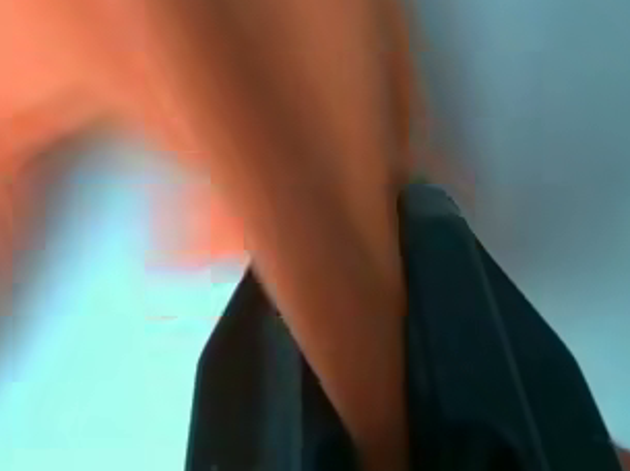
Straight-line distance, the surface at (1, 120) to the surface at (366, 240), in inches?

4.3

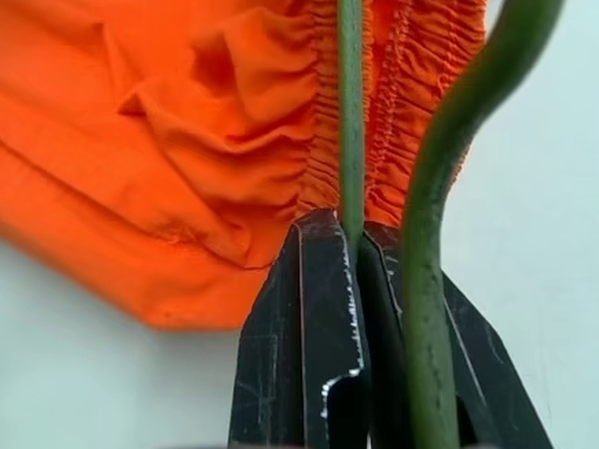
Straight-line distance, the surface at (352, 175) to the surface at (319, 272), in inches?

0.9

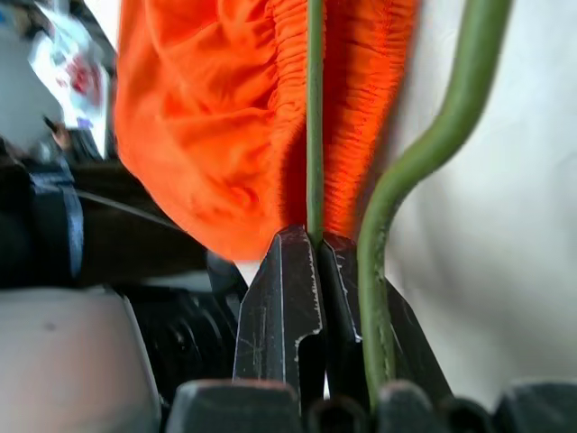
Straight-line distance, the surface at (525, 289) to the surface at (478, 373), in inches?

1.2

